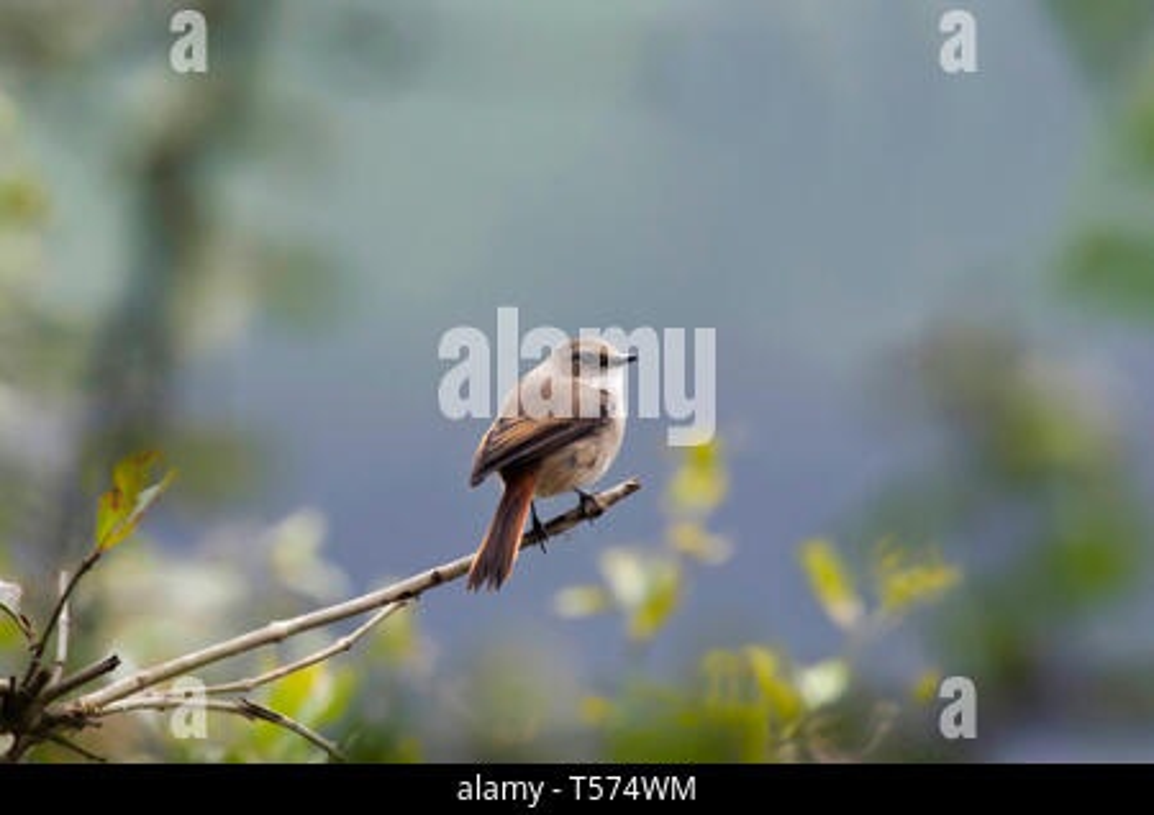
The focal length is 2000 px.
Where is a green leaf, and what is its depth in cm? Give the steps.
Pixel: (129, 498)
Edge pixels: (98, 547), (157, 452)
Span in pixels = √((157 - 98)² + (547 - 452)²) = 112 px
Actual span ≈ 5.1 cm
Depth = focal length × actual span / span in pixels = 2000 × 5.1 / 112 = 91.1 cm
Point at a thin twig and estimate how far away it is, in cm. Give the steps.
Pixel: (332, 613)
Edge pixels: (70, 706), (639, 485)
Span in pixels = √((639 - 70)² + (706 - 485)²) = 610 px
Actual span ≈ 29.0 cm
Depth = focal length × actual span / span in pixels = 2000 × 29.0 / 610 = 95.1 cm
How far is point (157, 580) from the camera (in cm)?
125.0
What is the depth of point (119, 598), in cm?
125.1
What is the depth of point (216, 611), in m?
1.259
